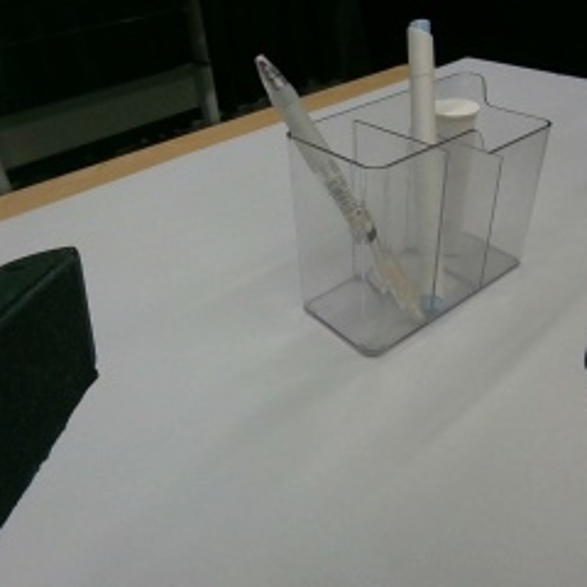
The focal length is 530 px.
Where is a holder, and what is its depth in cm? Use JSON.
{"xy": [446, 191], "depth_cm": 23.5}
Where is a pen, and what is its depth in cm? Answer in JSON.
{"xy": [284, 99], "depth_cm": 23.1}
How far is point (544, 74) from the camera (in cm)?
61.6
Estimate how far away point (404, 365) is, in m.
0.258
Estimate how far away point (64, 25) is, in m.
1.750
